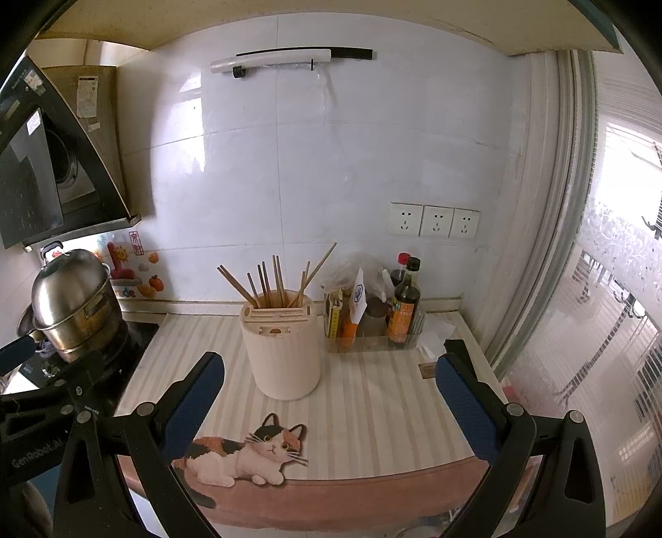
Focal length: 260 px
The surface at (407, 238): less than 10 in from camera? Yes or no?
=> No.
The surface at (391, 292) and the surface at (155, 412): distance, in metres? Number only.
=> 0.580
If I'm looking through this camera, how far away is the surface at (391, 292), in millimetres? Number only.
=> 606
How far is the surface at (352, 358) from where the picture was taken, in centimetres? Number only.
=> 63.2
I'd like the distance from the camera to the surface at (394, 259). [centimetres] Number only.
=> 67.7
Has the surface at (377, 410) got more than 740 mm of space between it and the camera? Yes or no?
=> No.
